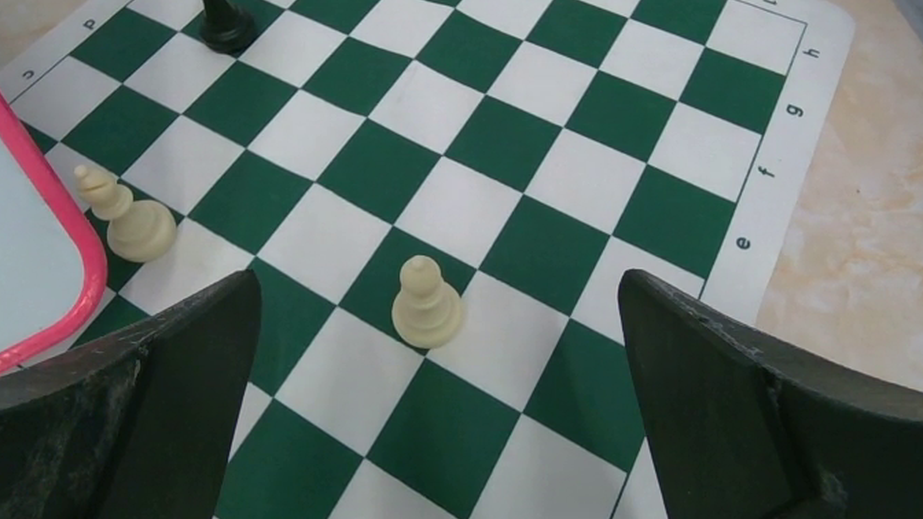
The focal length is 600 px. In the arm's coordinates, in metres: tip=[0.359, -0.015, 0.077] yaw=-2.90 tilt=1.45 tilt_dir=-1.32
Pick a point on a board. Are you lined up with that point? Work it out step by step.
Board: at (528, 110)
Where the gripper would land if lowered straight down: (451, 366)
Offset right in the picture ≈ 0.032 m
Offset up in the picture ≈ 0.109 m
Picture right, in the arm's axes = (cos(yaw), sin(yaw)) = (cos(-2.90), sin(-2.90)) = (-0.971, -0.239)
Picture up, in the arm's axes = (-sin(yaw), cos(yaw)) = (0.239, -0.971)
Move = offset right × picture right + offset up × picture up = 0.032 × (-0.971, -0.239) + 0.109 × (0.239, -0.971) = (-0.005, -0.113) m
Target = tip + move = (0.359, -0.015) + (-0.005, -0.113) = (0.354, -0.128) m
Length of the move = √((-0.005)² + (-0.113)²) = 0.113 m
Lined up (within 0.02 m)? 0.113 ≥ 0.02, so no
